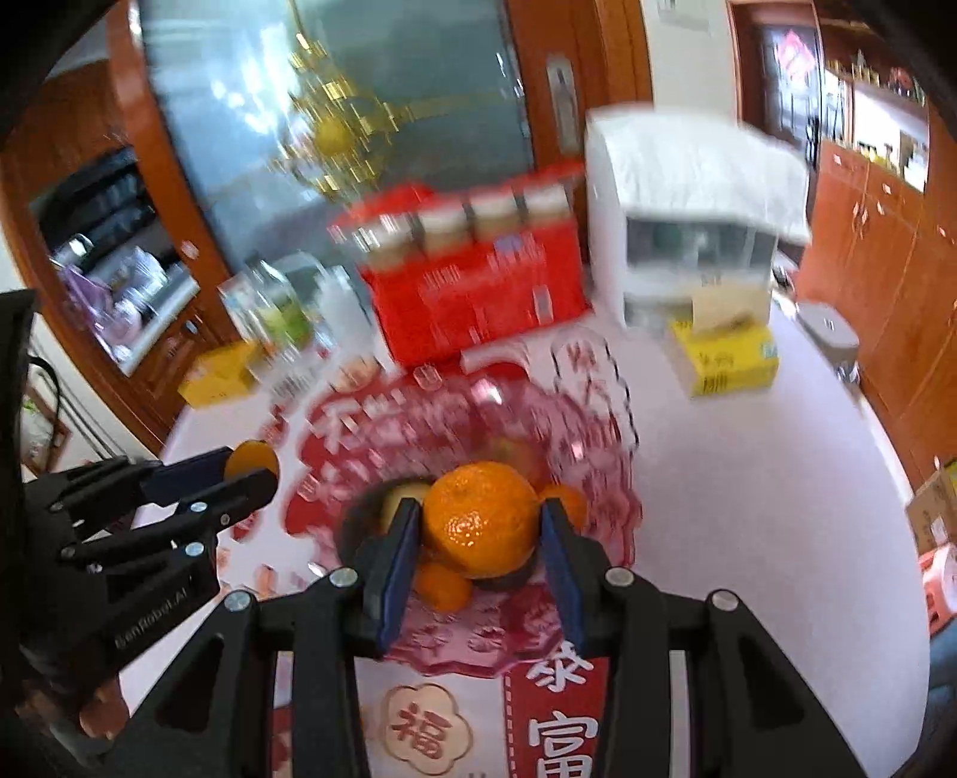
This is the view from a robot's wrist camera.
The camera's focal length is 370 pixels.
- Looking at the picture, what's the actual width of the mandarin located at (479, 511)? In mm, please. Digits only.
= 35
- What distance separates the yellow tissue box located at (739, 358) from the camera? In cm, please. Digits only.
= 34.5
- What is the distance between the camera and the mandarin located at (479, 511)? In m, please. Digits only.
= 0.104
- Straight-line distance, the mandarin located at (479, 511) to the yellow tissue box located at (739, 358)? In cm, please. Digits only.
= 39.7
